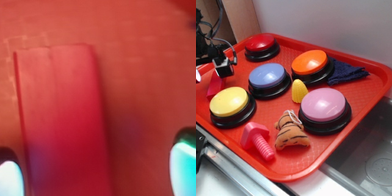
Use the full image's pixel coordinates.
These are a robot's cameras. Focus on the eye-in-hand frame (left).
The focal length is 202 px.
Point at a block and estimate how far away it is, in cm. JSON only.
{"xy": [63, 140], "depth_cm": 7.6}
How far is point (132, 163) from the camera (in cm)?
8.6
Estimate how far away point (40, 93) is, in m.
0.076
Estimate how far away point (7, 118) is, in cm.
8.5
